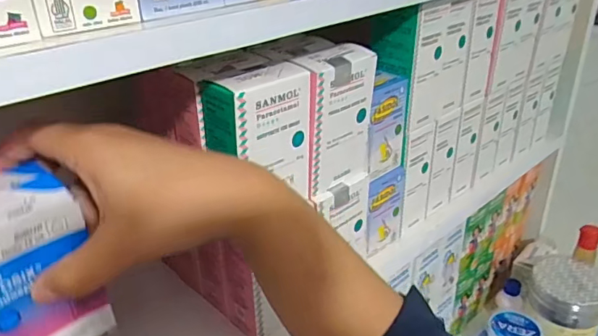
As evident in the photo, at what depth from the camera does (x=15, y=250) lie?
0.708ft

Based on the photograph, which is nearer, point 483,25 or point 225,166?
point 225,166

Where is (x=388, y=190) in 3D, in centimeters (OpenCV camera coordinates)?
(8.1, 2.0, 45.9)

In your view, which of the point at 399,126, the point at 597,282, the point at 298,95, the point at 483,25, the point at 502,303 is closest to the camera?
the point at 298,95

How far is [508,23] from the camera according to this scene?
1.714ft

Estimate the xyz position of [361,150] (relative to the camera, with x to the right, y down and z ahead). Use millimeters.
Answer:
(51, -14, 411)

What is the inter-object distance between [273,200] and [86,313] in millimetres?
111

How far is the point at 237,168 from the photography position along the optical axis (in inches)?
9.47

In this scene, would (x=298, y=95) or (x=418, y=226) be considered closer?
(x=298, y=95)

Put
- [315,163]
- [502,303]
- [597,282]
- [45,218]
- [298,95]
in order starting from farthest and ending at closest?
1. [502,303]
2. [597,282]
3. [315,163]
4. [298,95]
5. [45,218]

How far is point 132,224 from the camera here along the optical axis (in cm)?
22.0

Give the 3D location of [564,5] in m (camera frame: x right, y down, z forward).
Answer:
(0.321, -0.197, 0.612)

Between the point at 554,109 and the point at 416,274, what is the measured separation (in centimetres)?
33.8

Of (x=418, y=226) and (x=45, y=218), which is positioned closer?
(x=45, y=218)

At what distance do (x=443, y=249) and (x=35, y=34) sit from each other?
490 mm

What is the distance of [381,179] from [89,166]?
0.273 metres

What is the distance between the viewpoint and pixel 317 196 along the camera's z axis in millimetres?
387

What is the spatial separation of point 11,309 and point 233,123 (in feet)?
0.496

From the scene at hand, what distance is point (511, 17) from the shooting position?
523mm

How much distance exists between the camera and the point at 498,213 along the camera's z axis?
68.6 centimetres

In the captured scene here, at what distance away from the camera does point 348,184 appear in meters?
0.408

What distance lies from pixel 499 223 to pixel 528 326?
14.0cm

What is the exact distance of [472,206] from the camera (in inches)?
24.00
